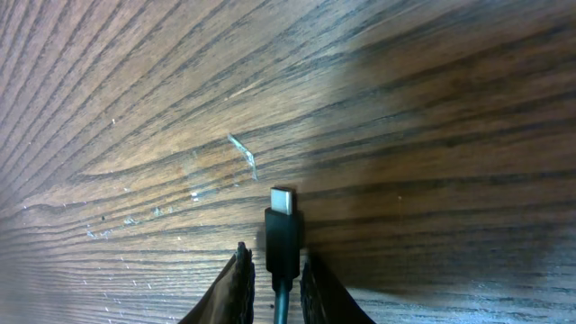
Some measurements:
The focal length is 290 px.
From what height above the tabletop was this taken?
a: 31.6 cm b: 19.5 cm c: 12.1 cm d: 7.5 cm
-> d: 7.5 cm
